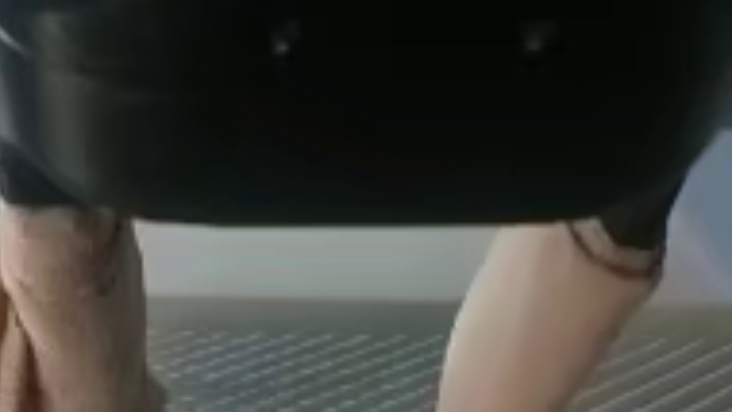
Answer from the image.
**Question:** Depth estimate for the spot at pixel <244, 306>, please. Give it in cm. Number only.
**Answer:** 69.8

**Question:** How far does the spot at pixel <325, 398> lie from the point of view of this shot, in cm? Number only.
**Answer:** 57.4

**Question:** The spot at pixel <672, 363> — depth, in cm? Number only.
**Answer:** 63.5

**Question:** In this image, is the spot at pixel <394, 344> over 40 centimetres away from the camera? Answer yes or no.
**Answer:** Yes.

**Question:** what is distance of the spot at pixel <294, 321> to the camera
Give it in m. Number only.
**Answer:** 0.671

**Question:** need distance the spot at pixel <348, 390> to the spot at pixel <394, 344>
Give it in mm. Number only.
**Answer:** 64

